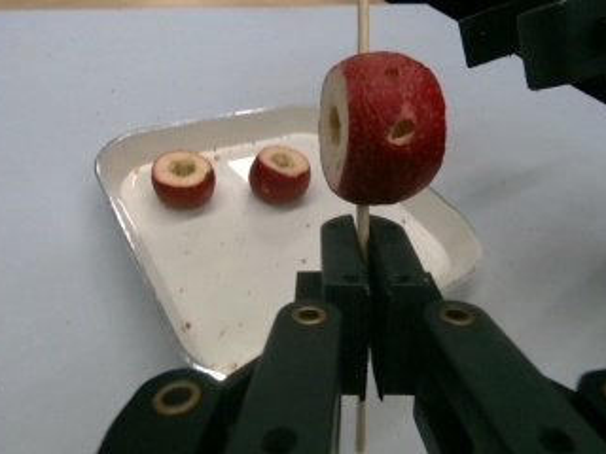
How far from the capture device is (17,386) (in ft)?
0.45

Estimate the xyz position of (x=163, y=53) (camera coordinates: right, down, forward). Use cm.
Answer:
(-10.7, -13.3, 31.8)

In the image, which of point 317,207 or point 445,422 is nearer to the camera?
point 445,422

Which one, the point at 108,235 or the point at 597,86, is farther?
the point at 597,86

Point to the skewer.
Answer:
(362, 23)

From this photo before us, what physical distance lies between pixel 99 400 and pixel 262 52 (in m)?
0.30

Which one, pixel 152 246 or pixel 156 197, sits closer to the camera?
pixel 152 246

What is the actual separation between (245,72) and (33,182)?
176 mm

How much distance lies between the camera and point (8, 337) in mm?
147

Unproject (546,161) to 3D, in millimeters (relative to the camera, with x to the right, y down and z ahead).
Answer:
(185, -50, 305)

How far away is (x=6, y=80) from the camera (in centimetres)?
25.8

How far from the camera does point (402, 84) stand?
6.6cm

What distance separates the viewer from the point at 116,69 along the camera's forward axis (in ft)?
0.95

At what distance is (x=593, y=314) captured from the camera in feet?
0.66

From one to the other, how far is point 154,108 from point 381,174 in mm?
230

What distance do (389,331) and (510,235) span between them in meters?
0.19

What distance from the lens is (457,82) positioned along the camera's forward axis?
0.39m

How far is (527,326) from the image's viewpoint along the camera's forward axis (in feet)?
0.62
